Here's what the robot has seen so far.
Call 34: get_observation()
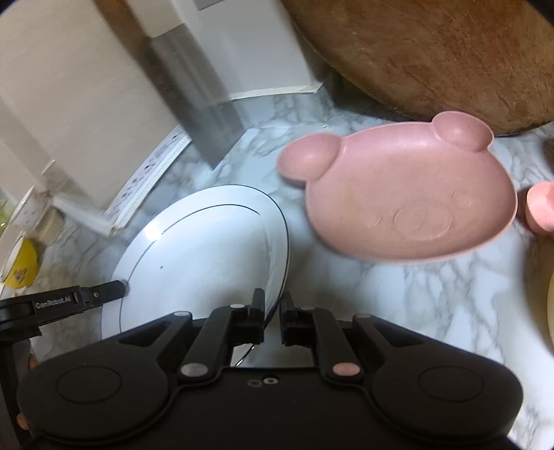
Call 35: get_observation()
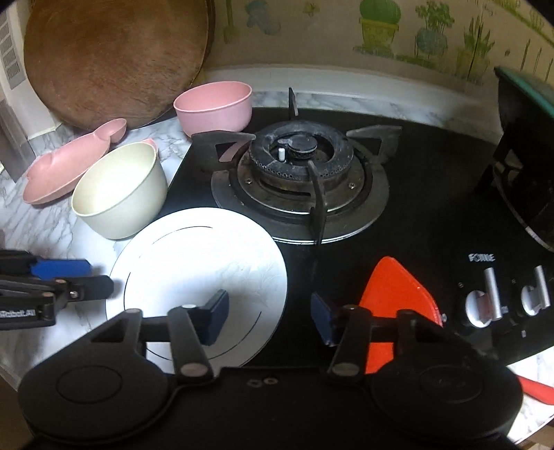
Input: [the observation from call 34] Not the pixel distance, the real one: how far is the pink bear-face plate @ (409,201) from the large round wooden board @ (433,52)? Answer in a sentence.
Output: Going straight from the pink bear-face plate @ (409,201) to the large round wooden board @ (433,52) covers 6.3 inches.
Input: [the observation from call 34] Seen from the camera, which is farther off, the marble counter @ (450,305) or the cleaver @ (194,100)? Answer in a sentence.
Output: Between the marble counter @ (450,305) and the cleaver @ (194,100), the greater distance from the camera belongs to the cleaver.
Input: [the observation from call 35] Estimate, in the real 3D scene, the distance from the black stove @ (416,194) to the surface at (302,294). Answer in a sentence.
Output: Measured in 3D, the distance from the black stove @ (416,194) to the surface at (302,294) is 7.5 inches.
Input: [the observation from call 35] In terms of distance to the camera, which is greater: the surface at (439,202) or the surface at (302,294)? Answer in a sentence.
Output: Out of the surface at (439,202) and the surface at (302,294), the one further from the camera is the surface at (439,202).
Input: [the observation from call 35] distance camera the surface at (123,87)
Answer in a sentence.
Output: The surface at (123,87) sits 13.2 inches from the camera.
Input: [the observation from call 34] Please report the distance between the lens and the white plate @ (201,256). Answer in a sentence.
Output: From the lens, the white plate @ (201,256) is about 8.6 inches away.
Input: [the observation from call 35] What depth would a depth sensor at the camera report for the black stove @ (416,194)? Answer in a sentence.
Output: The scene depth at the black stove @ (416,194) is 10.7 inches.
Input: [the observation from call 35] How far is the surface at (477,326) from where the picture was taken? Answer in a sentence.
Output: Relative to the camera, the surface at (477,326) sits at a depth of 6.2 inches.
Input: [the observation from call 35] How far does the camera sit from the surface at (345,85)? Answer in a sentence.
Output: The distance from the camera to the surface at (345,85) is 16.9 inches.
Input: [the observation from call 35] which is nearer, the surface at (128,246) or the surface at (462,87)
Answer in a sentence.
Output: Comparing how far the surface at (128,246) and the surface at (462,87) are from the camera, the nearer is the surface at (128,246).
